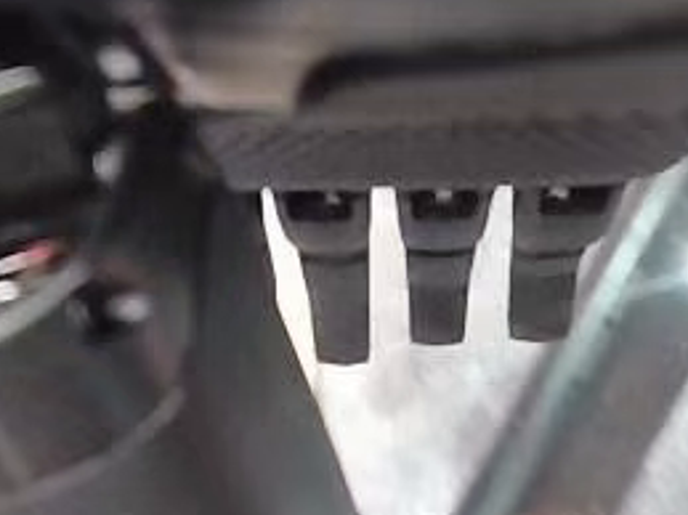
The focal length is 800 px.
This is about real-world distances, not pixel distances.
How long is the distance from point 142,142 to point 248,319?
0.016m

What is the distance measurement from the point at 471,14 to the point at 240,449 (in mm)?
34

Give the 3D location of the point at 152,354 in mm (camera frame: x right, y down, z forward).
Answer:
(-12, 6, 51)

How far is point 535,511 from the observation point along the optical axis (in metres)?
0.285

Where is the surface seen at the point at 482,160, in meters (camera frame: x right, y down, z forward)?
(0.011, -0.008, 0.067)

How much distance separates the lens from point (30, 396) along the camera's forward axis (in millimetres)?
48

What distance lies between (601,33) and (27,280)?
0.121ft

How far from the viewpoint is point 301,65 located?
5.3 centimetres

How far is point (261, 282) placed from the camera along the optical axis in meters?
0.067

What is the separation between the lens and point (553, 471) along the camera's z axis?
0.283 m

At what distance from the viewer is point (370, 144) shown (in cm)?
6.5

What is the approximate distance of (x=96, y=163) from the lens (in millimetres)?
51

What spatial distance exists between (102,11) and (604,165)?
0.040 metres

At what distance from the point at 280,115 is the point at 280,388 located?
0.022 m

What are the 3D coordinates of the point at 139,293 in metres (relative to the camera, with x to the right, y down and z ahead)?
(-0.013, 0.002, 0.050)

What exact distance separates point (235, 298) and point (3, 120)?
1.9 cm

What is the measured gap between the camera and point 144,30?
0.051m

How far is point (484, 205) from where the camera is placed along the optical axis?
127mm
